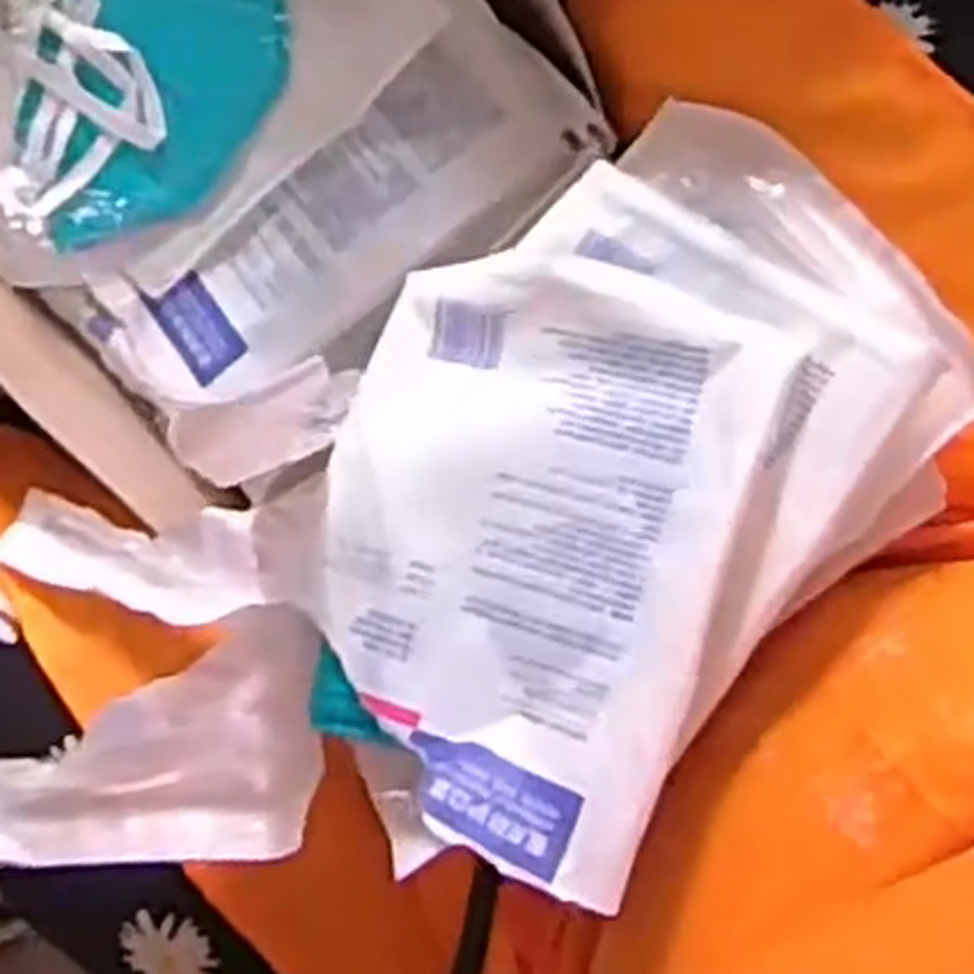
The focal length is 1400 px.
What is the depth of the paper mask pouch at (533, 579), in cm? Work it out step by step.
Edges: (609, 266), (434, 833)
Physical size ≈ 16.2 cm
Size in the image = √((609 − 434)² + (833 − 266)²) = 593 px
Distance from the camera = focal length × physical size ÷ size in the image = 1400 × 16.2 ÷ 593 = 38.2 cm
